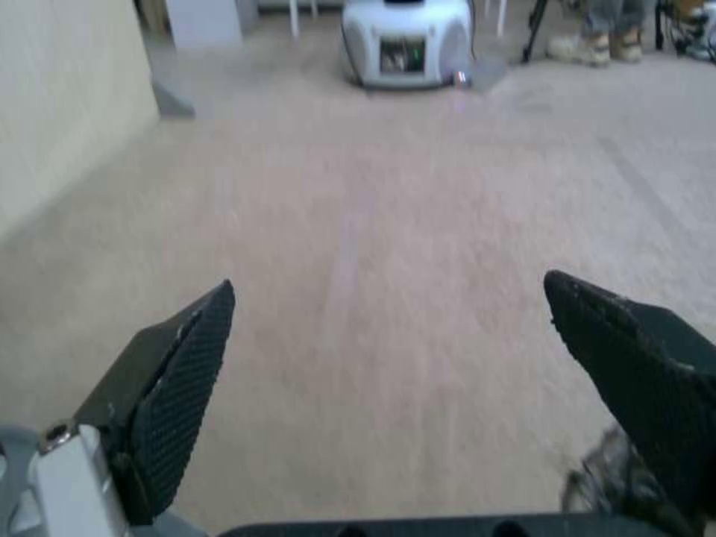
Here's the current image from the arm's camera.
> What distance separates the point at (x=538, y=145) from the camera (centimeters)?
101.8 centimeters
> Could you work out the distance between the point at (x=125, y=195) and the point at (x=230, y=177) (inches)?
9.2 inches
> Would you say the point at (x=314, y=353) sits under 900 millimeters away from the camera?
yes
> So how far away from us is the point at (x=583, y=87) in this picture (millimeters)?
1321 millimeters
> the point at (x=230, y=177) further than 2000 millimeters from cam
no
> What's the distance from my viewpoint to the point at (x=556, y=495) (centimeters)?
41.8 centimeters
